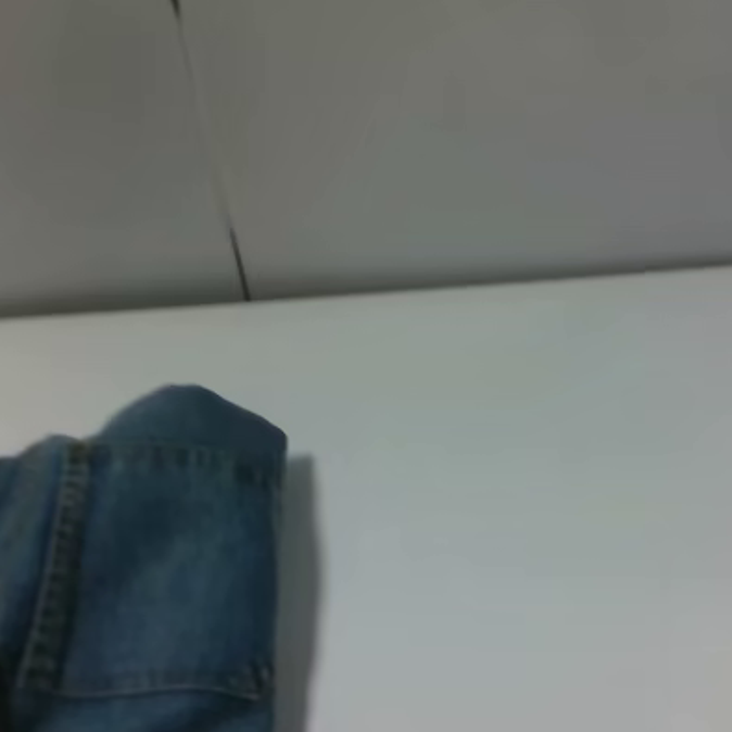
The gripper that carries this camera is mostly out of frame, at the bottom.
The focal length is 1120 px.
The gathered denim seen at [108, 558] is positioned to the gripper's left.
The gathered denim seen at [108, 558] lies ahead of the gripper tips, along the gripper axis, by 35.5 centimetres.
